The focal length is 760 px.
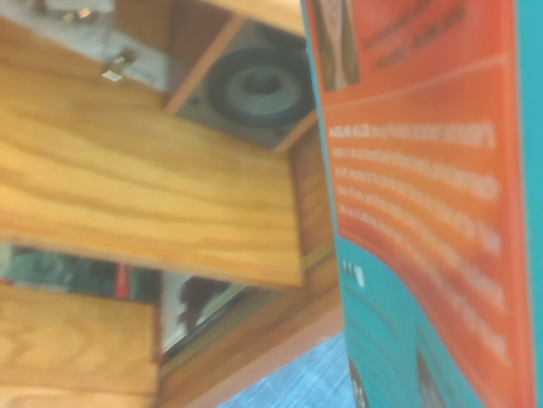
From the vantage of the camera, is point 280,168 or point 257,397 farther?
point 257,397

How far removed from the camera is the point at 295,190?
79.6 centimetres

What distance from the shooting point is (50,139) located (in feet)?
2.193

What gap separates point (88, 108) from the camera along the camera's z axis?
2.310ft

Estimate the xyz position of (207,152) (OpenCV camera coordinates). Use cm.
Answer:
(-6.4, -5.2, 76.0)

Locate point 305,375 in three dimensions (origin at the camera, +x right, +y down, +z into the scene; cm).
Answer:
(5.6, 28.2, 126.8)

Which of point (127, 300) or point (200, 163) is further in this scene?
point (127, 300)

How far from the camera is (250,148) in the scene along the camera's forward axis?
2.608ft

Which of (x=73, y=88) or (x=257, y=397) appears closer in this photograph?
(x=73, y=88)

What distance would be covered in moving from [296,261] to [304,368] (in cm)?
56.2

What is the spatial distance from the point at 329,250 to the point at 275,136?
0.136 m

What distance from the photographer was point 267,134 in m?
0.782

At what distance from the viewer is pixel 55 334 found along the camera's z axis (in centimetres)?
96.5

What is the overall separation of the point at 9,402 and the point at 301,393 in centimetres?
49.3

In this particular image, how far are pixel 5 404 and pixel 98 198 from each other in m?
0.385

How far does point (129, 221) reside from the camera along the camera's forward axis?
0.674 meters

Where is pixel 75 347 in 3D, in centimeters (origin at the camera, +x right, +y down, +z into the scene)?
(-24.7, 18.0, 97.2)

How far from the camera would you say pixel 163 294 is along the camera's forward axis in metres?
1.016

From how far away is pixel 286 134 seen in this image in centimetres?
78.2

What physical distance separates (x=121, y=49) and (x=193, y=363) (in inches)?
14.92

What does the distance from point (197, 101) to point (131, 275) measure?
14.76 inches
